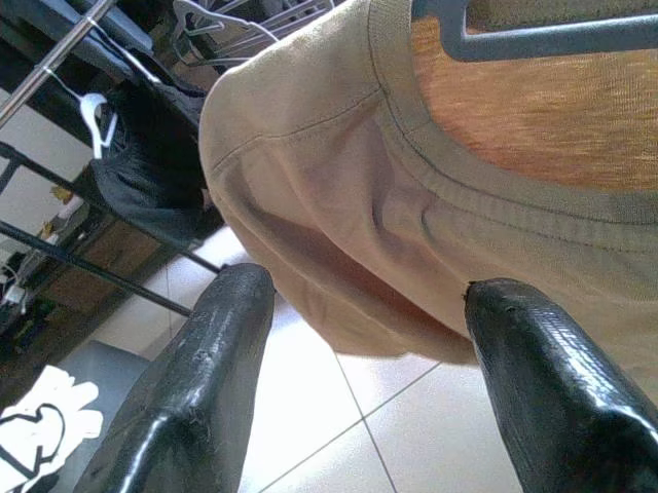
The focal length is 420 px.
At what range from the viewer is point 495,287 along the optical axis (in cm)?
9.0

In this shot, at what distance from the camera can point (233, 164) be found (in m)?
0.219

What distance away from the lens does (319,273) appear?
0.822 ft

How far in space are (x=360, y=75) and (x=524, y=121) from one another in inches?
2.46

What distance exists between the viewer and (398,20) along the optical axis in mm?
137

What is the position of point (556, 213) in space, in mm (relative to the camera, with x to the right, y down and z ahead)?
(83, -12, 149)

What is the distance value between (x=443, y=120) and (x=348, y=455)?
82.7cm

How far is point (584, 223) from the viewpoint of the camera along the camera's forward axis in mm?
144

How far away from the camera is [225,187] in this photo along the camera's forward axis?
0.748ft

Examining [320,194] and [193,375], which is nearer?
[193,375]

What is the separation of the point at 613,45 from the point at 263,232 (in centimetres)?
18.3

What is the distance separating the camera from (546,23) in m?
0.113

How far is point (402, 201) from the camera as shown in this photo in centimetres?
18.6

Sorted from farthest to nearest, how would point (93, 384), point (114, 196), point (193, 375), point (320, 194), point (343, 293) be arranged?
1. point (93, 384)
2. point (114, 196)
3. point (343, 293)
4. point (320, 194)
5. point (193, 375)

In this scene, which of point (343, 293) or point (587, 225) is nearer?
point (587, 225)

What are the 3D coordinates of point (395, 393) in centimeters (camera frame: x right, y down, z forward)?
(13.3, 30.6, 84.1)

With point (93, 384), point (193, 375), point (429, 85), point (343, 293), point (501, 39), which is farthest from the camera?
point (93, 384)

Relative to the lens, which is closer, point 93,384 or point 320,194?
point 320,194

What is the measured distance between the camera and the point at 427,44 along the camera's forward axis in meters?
0.138

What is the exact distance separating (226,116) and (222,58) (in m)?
0.615

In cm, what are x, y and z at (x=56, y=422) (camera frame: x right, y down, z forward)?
(-56.5, 36.5, 83.5)

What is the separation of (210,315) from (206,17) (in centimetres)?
72.3

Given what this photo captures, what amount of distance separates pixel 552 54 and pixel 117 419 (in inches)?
5.29
